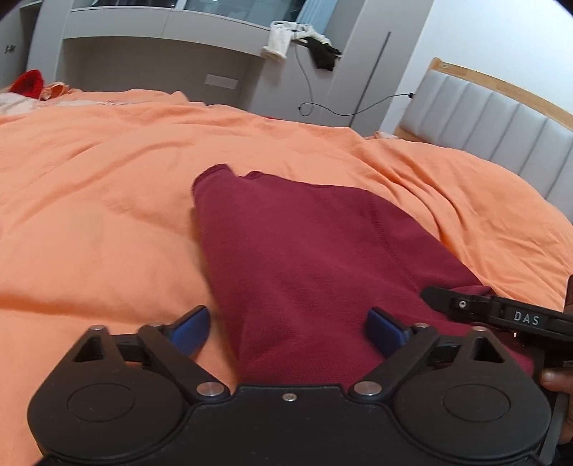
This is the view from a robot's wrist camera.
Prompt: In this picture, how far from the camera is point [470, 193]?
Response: 19.0 inches.

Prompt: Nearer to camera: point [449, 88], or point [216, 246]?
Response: Point [216, 246].

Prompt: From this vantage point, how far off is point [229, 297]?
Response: 5.4 inches.

